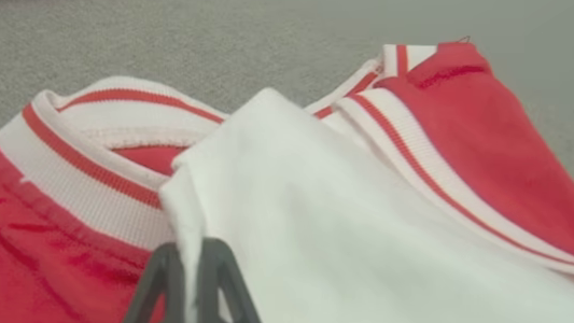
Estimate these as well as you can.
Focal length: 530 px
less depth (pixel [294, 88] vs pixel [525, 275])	Pixel [525, 275].
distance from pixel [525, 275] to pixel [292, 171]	54mm.
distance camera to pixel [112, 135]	129mm.
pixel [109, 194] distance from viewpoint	119mm.
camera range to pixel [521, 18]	570mm.
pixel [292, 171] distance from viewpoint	118mm.
